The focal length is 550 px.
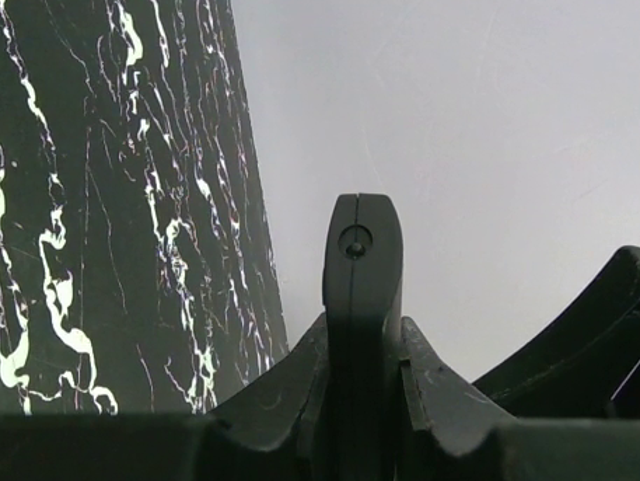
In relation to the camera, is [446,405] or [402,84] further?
[402,84]

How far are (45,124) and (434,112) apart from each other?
0.49 m

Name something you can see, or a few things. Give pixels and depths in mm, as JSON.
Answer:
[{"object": "remote", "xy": [363, 279], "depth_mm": 91}]

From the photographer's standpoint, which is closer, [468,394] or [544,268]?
[468,394]

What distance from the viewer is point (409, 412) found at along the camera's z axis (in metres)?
0.08

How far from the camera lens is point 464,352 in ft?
2.44

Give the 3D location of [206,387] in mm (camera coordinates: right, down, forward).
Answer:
(-92, 121, 453)

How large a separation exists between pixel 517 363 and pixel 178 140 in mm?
357

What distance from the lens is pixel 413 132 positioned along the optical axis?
0.70 metres

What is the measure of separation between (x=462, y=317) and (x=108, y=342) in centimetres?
51.9

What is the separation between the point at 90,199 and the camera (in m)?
0.33

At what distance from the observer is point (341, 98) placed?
0.70m

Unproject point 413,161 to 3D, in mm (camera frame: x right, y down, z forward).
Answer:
(122, -101, 703)

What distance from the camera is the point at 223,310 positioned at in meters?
0.51

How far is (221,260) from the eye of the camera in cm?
51.7

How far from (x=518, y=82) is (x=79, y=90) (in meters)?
0.52

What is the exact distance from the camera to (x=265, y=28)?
696 mm

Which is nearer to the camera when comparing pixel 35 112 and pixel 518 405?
pixel 518 405
